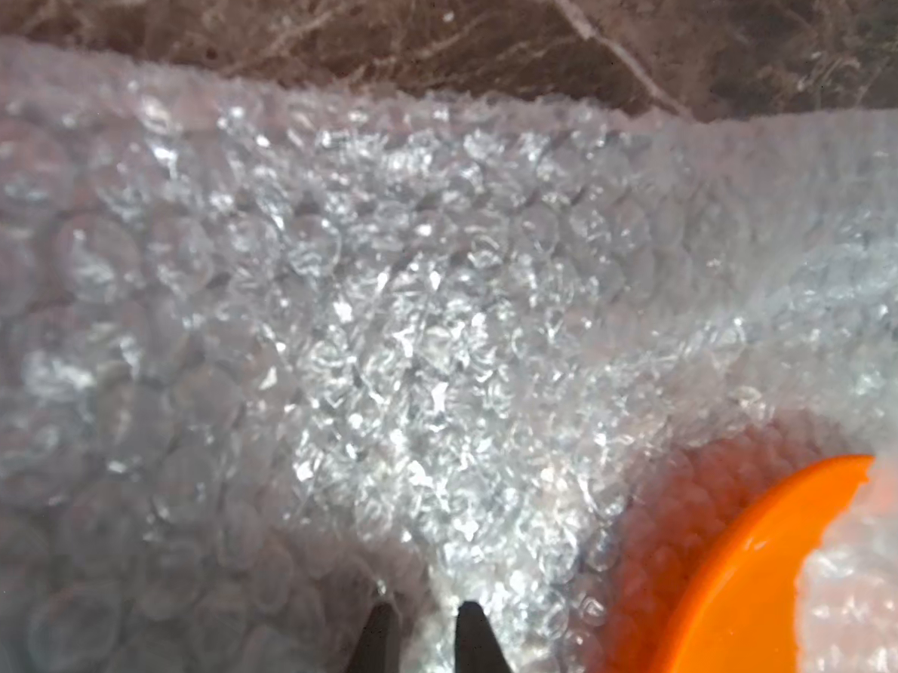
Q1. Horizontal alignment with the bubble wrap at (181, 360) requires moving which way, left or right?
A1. Pretty sure it's left.

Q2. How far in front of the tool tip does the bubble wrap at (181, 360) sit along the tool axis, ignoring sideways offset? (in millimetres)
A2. The bubble wrap at (181, 360) is 16 mm ahead.

